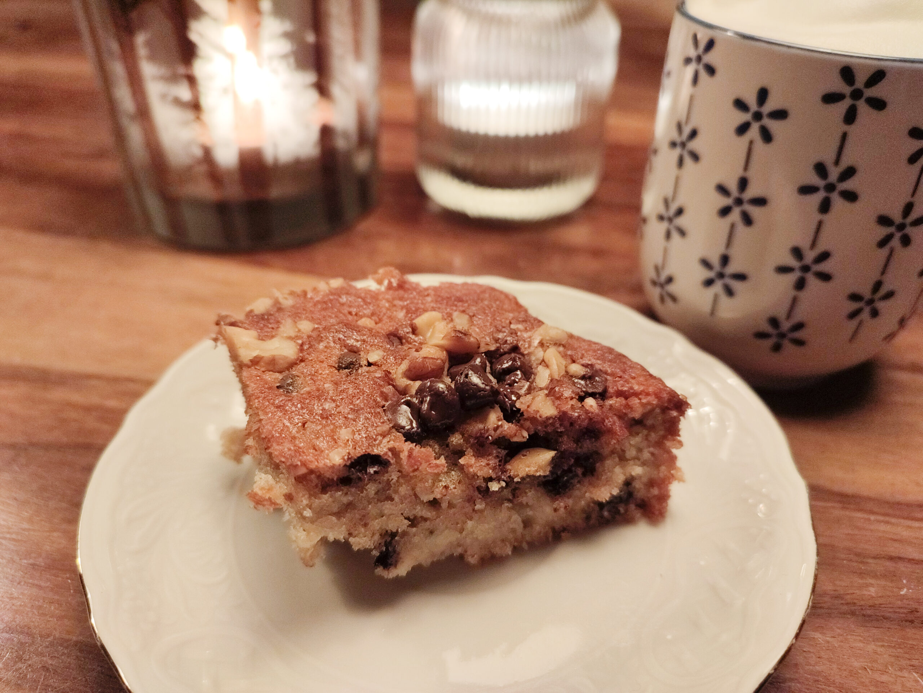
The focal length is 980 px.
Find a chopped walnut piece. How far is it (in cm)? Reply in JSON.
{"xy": [261, 349], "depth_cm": 21.8}
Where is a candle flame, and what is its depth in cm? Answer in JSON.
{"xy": [244, 66], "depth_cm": 28.4}
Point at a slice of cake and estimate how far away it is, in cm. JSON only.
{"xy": [443, 421], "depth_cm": 20.7}
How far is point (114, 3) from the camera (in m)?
0.27
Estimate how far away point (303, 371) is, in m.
0.22
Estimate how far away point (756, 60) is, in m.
0.22
